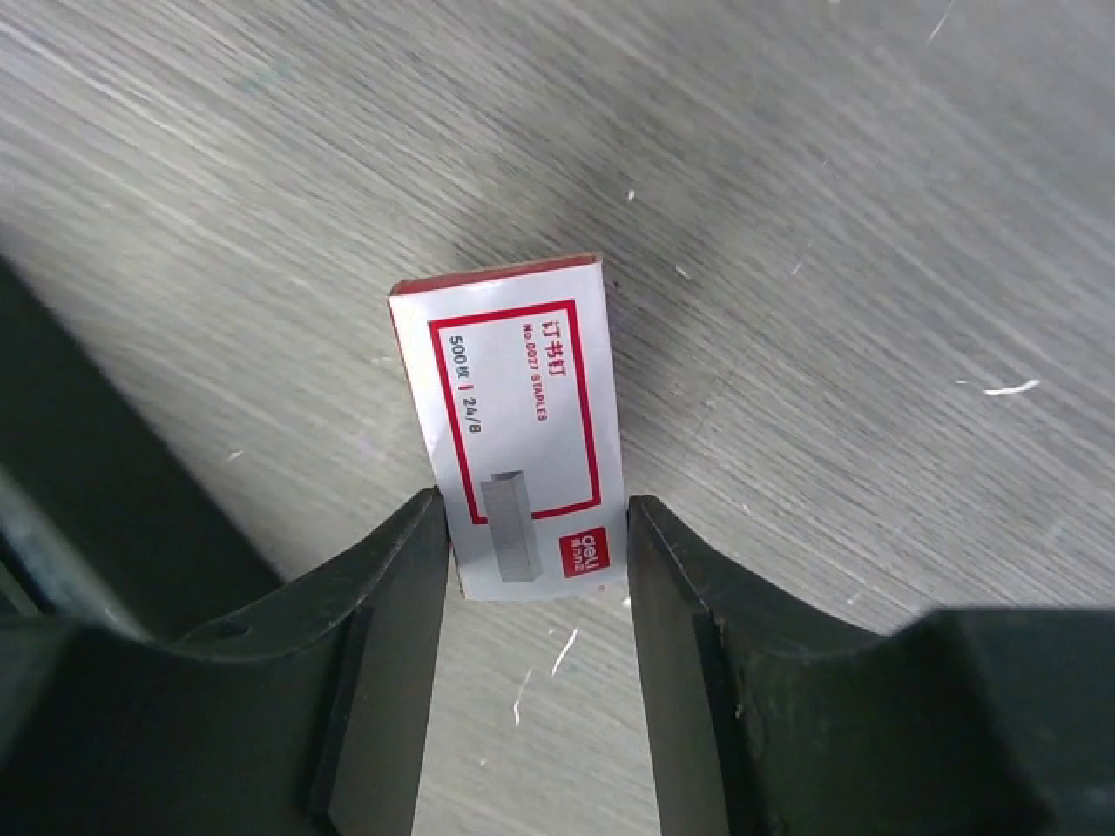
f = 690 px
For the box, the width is 3.7 cm.
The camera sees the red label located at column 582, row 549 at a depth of 14.2 cm.
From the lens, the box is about 12.5 cm away.
